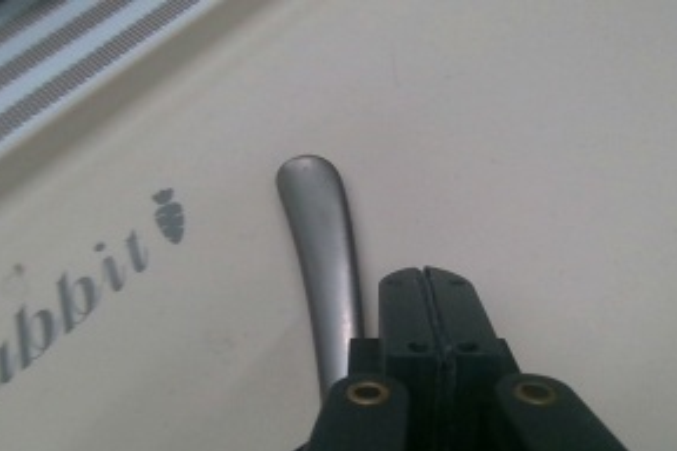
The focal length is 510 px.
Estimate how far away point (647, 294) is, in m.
0.126
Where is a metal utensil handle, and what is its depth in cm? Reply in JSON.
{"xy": [309, 179], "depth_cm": 14.6}
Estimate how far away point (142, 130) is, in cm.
16.4
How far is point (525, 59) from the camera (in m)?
0.164
